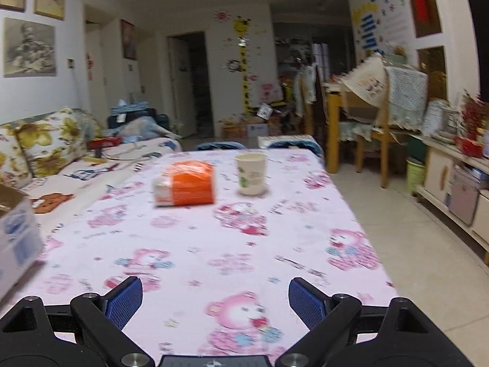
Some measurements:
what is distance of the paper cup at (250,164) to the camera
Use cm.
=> 51.4 cm.
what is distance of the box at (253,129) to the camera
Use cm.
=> 382.9 cm.
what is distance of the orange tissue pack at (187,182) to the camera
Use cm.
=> 50.5 cm.
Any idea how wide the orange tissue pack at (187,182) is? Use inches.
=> 4.6 in.
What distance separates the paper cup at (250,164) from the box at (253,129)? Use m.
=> 3.537 m.
